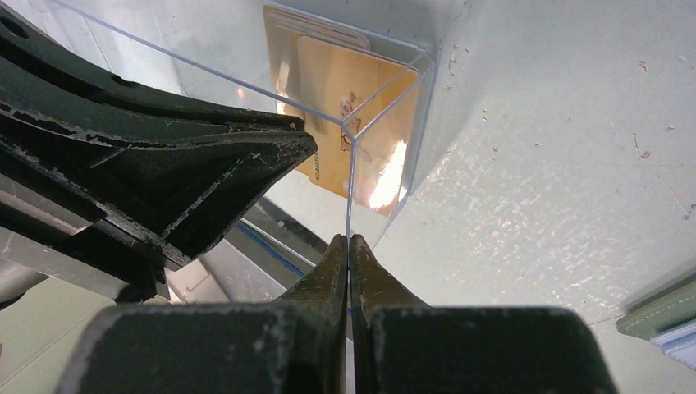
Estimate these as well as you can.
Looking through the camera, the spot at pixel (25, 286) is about 5.0 inches away.
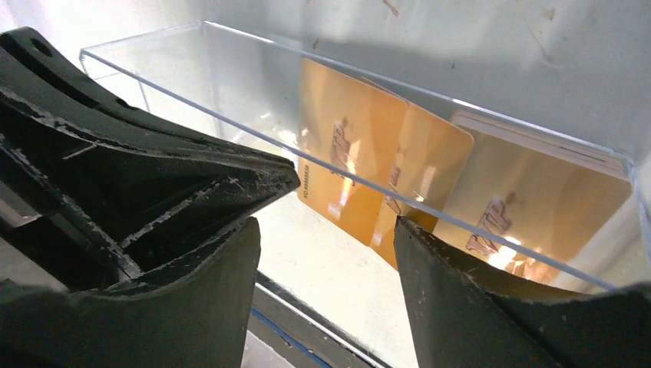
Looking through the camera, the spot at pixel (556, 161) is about 4.5 inches away.
